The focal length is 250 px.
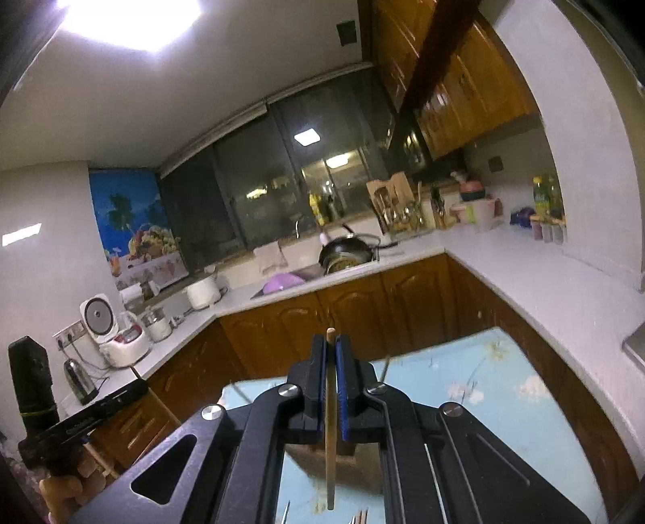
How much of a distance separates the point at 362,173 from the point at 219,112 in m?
1.26

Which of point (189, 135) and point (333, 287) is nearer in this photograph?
point (333, 287)

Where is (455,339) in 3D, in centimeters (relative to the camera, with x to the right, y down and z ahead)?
(68.0, 33.3, 116.1)

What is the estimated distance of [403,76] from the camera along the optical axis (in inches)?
38.32

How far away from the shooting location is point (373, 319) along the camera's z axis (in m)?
1.23

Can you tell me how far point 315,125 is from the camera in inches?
64.78

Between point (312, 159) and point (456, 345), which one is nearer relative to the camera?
point (456, 345)

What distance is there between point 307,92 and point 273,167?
2.267ft

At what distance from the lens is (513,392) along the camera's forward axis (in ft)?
0.96

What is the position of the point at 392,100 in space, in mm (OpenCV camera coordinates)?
(484, -1296, 1451)

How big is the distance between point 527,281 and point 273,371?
1.42m

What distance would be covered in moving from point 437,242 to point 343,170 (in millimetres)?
946

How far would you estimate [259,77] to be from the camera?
4.274ft

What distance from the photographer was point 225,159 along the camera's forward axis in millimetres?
1803

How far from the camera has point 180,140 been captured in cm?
163.1

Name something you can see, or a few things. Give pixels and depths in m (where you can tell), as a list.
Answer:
- pale chopstick (331, 464)
- kettle (79, 379)
- rice cooker (121, 339): 0.935 m

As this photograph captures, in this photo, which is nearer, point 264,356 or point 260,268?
point 264,356

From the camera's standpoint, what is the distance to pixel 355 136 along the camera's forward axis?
1.63 m
